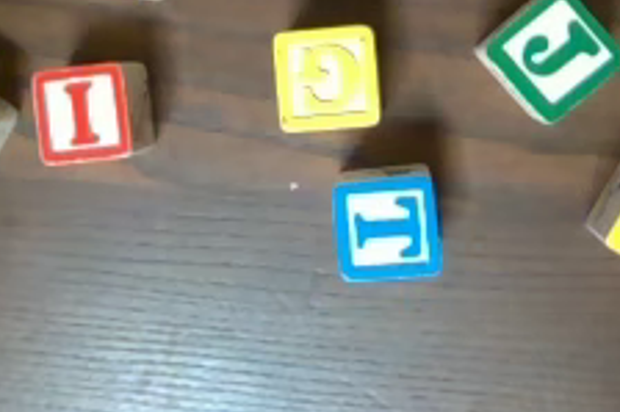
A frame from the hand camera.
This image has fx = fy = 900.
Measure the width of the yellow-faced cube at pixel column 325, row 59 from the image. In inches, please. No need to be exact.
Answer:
1 inch
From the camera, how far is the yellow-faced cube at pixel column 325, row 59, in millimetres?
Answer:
270 millimetres
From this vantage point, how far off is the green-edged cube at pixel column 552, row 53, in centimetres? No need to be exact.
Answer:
26 centimetres
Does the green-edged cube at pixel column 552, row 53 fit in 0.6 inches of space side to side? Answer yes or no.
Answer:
no
